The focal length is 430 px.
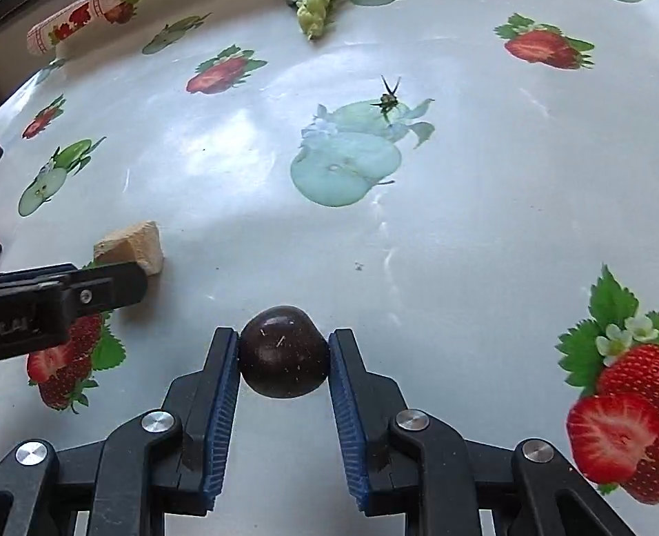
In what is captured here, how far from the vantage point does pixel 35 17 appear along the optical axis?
121.5 cm

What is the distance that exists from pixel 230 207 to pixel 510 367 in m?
0.162

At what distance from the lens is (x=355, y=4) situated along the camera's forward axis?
35.8cm

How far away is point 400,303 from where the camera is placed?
6.71 inches

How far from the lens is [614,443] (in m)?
0.116

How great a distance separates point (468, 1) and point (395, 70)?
0.459 ft

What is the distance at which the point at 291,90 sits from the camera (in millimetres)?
284

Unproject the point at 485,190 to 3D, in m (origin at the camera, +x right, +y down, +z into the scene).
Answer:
(0.076, -0.036, 0.193)

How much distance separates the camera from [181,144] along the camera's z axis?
27.7 centimetres

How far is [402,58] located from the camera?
10.89 inches

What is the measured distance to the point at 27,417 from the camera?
0.173 metres

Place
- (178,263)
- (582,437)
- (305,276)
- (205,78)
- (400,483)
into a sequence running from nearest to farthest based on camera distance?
1. (400,483)
2. (582,437)
3. (305,276)
4. (178,263)
5. (205,78)

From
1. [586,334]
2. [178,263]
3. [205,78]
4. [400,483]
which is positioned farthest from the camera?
[205,78]

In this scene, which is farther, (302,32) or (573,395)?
(302,32)

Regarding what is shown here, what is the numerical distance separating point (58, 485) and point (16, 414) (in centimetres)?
17.1

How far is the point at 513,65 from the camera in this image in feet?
0.805

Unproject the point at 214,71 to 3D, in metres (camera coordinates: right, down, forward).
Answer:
(-0.099, -0.174, 0.337)

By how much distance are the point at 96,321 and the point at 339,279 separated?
0.131m

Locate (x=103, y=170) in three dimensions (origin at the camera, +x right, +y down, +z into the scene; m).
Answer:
(-0.173, -0.073, 0.287)

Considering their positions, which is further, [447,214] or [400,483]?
[447,214]

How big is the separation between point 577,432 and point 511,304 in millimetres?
58

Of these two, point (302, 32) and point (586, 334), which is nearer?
point (586, 334)

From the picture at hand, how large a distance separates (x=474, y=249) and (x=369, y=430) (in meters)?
0.118
